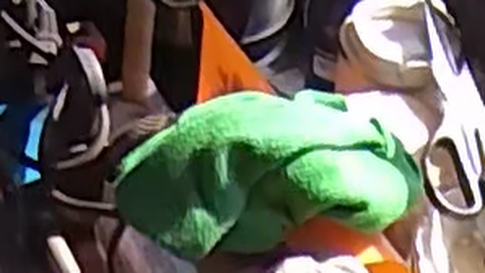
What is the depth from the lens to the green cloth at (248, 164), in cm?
50.7
